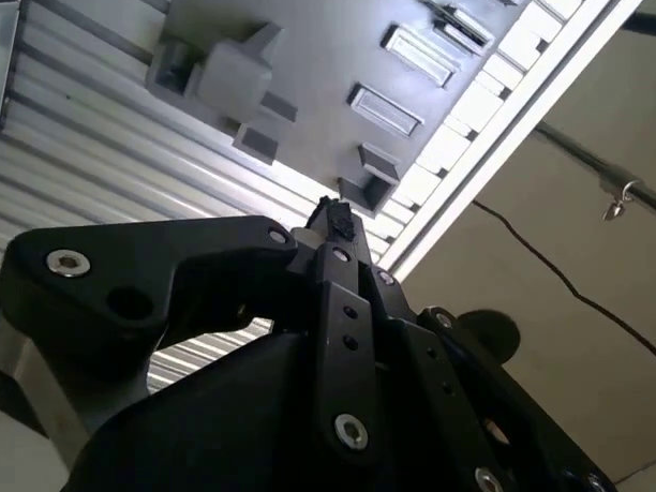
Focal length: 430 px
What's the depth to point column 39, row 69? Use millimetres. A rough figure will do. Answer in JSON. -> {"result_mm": 315}
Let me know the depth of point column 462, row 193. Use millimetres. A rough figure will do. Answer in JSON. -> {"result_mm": 380}
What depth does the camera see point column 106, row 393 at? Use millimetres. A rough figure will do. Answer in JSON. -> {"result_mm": 65}
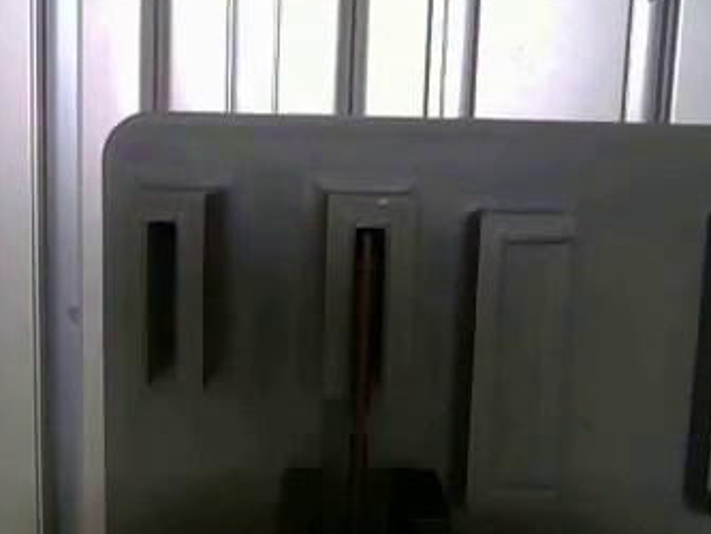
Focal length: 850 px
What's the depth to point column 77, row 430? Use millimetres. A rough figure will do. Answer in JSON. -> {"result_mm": 177}
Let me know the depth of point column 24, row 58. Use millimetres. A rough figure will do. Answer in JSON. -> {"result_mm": 166}
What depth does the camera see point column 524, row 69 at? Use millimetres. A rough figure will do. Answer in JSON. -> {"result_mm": 169}
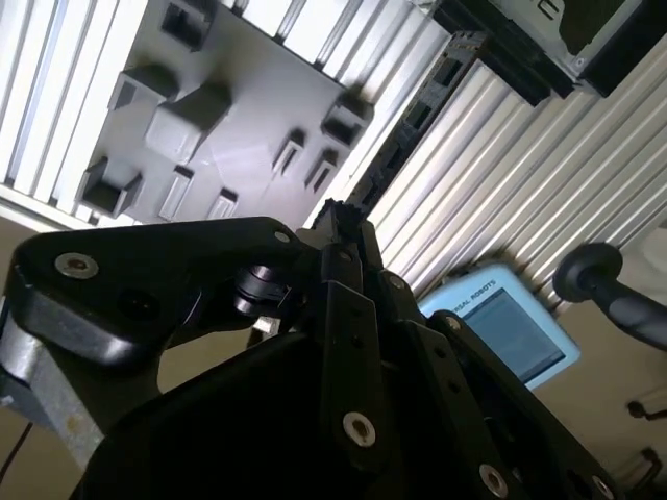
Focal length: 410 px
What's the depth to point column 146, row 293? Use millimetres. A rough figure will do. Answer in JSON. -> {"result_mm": 73}
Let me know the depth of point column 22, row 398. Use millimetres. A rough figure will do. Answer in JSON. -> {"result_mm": 76}
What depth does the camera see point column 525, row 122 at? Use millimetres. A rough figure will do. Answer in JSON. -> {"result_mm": 396}
